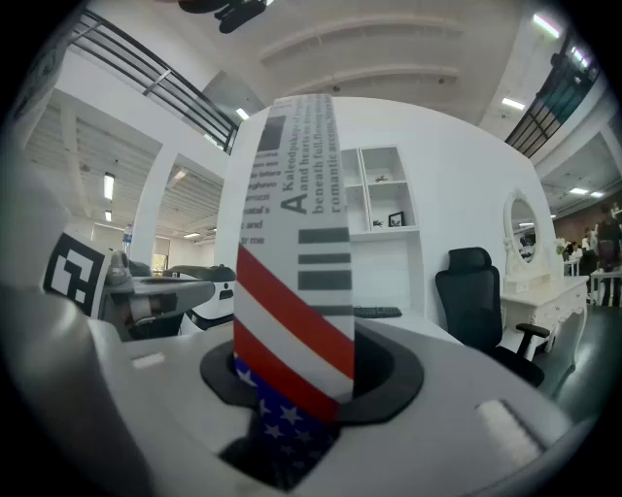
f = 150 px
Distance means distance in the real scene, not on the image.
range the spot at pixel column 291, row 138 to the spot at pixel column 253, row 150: 225.9 cm
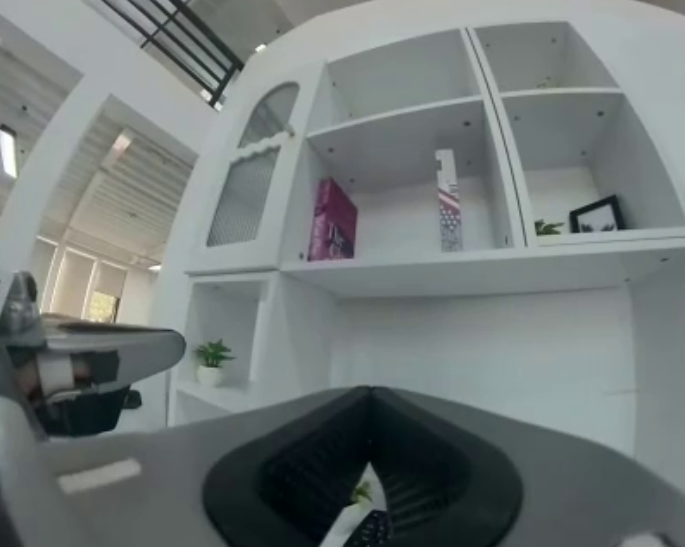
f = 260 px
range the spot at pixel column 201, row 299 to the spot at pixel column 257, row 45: 462.8 cm
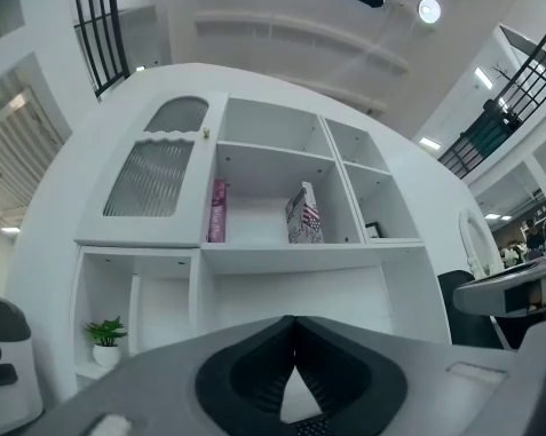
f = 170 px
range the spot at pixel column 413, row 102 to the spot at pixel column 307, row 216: 550.5 cm
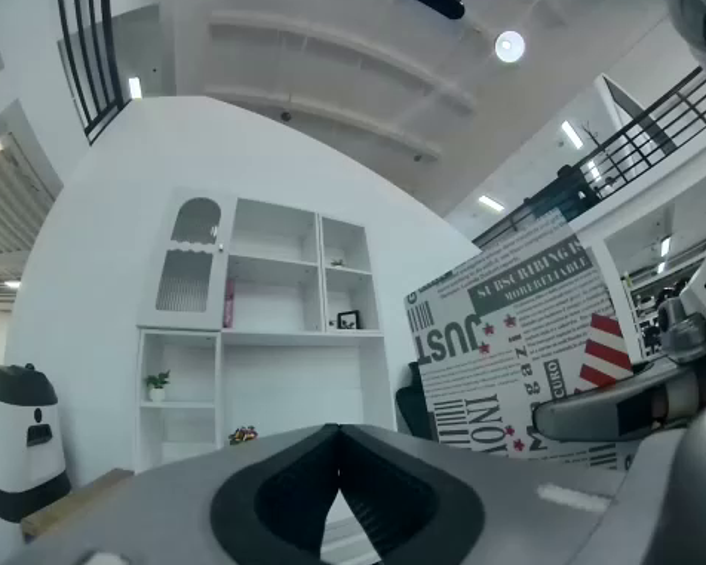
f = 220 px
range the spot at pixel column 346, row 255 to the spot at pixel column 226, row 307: 80.1 cm
